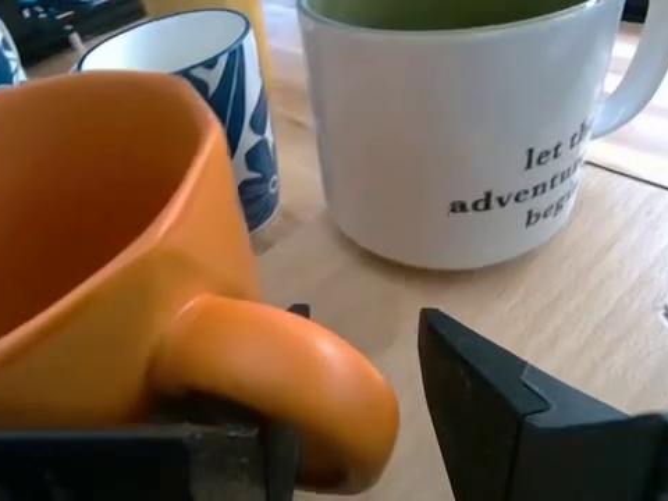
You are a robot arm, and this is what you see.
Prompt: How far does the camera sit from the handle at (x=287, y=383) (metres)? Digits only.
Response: 0.058

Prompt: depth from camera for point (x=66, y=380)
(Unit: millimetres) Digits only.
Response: 56

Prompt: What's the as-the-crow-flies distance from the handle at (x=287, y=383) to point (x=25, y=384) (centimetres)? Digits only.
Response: 3.2

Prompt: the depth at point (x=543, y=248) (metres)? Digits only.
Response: 0.176

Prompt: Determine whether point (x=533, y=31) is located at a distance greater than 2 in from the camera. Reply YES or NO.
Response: YES.

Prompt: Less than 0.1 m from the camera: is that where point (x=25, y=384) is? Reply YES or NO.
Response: YES.

